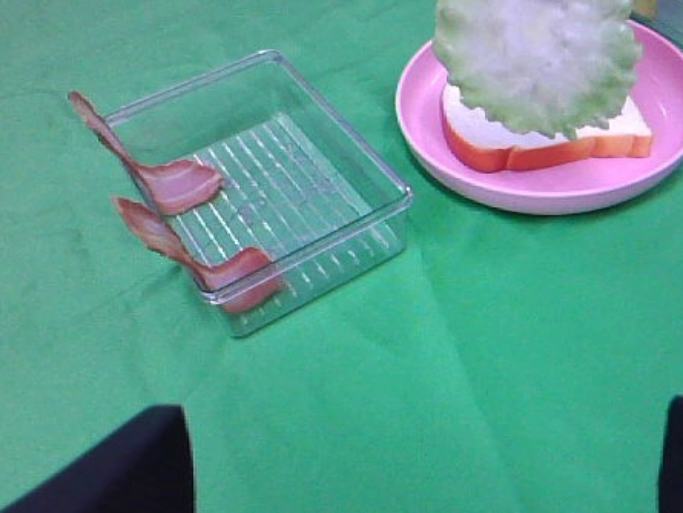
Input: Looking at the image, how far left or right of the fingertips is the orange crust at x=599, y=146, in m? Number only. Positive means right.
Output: 0.123
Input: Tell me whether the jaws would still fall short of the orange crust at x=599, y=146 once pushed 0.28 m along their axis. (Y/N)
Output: Y
